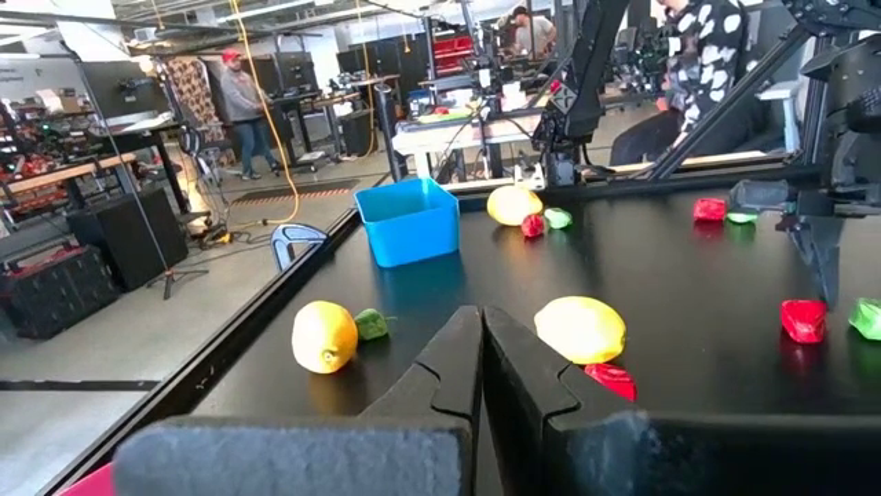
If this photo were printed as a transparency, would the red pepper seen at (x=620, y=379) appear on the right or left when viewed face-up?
Right.

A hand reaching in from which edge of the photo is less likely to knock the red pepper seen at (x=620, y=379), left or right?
Left.

